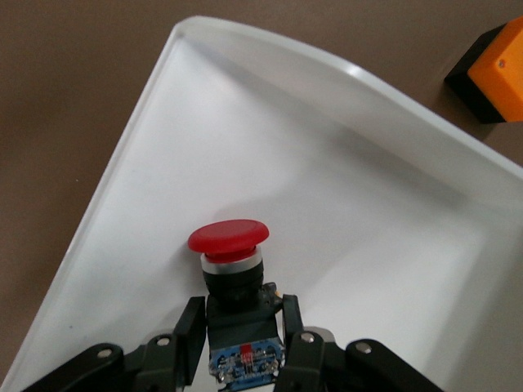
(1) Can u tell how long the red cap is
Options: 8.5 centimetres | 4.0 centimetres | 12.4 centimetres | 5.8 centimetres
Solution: 4.0 centimetres
